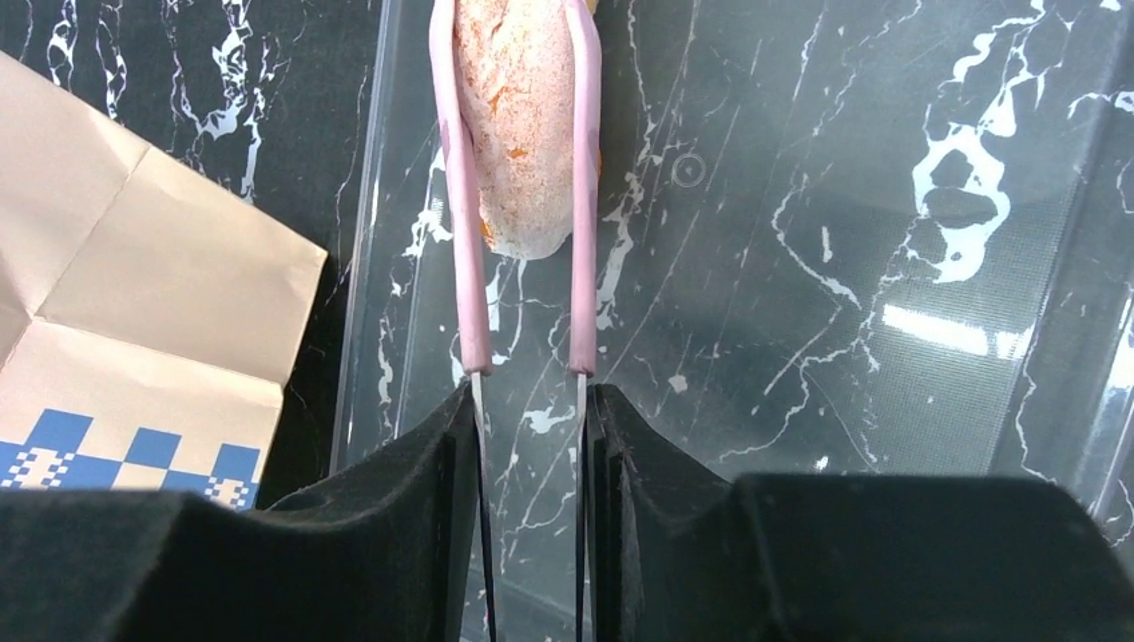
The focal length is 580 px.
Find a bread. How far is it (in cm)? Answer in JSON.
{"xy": [510, 32], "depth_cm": 13.9}
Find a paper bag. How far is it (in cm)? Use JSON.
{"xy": [159, 280], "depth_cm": 19.4}
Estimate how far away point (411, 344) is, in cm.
24.6
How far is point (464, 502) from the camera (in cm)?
12.1
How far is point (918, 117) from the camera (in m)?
0.164
